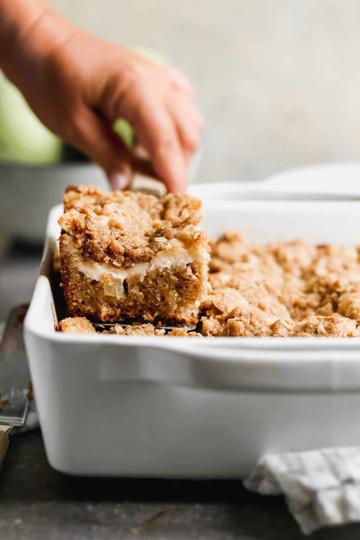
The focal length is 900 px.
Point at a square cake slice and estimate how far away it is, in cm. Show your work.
Pixel: (133, 256)
Edge pixels: (61, 231), (206, 282)
Size in the image = sqrt((206 - 61)^2 + (282 - 231)^2) = 154 px
Real size: about 7.0 cm
Distance from the camera = focal length * real size / size in the image = 900 * 7.0 / 154 = 40.9 cm
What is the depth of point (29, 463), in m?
0.402
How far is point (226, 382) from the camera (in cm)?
35.0
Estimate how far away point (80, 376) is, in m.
0.360
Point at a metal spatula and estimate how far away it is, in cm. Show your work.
Pixel: (127, 324)
Edge pixels: (92, 324), (196, 328)
Size in the image = sqrt((196 - 92)^2 + (328 - 324)^2) = 104 px
Real size: about 4.8 cm
Distance from the camera = focal length * real size / size in the image = 900 * 4.8 / 104 = 41.5 cm
